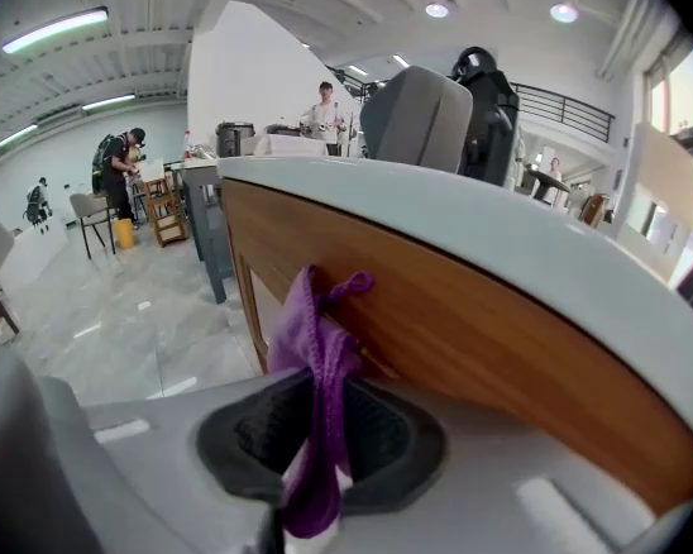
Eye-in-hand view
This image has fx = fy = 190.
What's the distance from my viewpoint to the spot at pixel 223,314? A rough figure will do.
0.96 m

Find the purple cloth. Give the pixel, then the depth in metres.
316,387, 0.10 m

